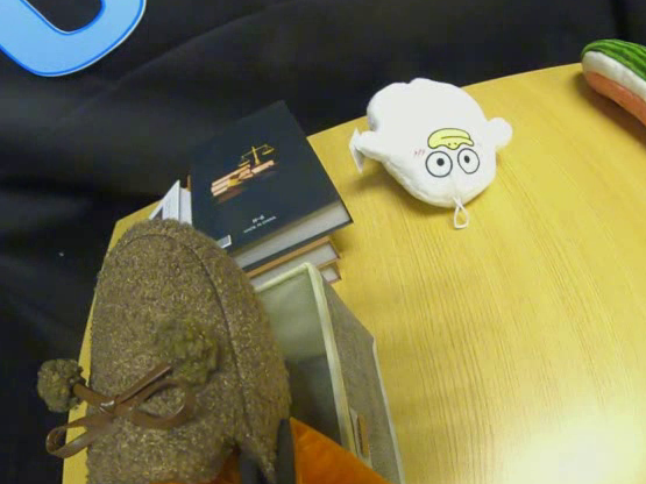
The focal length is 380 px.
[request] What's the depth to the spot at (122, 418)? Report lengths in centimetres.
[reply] 10.0 centimetres
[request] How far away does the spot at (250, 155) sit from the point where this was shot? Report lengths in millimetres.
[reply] 472 millimetres
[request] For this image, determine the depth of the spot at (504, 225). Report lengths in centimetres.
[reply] 40.9 centimetres
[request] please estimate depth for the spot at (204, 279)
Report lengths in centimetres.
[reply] 13.3 centimetres
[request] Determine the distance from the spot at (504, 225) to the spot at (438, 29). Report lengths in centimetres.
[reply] 47.8 centimetres
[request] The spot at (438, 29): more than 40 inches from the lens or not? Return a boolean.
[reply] false
